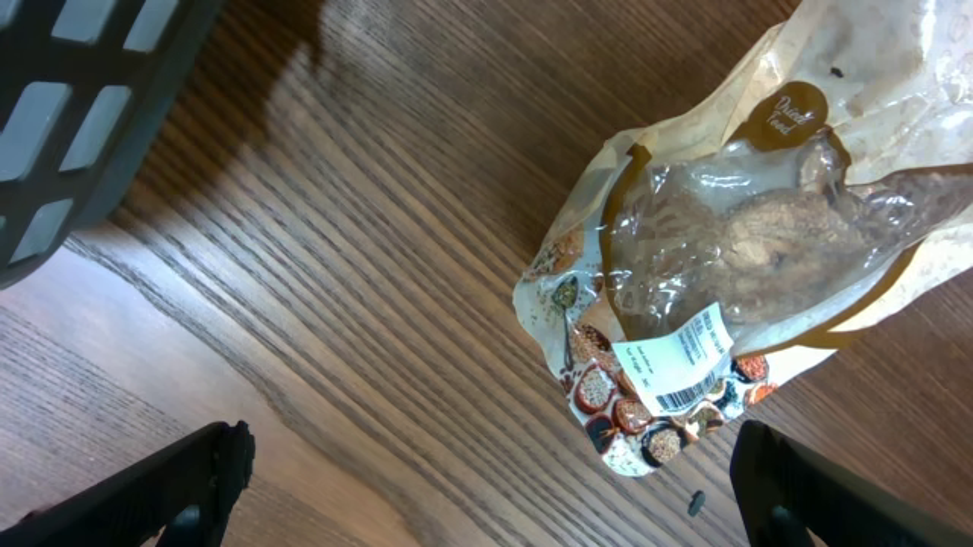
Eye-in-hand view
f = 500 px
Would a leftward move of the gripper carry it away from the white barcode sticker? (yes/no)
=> yes
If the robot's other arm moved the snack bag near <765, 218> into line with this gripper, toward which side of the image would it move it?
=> left
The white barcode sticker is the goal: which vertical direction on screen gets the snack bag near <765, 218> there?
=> down
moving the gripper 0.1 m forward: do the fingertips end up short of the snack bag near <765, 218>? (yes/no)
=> no
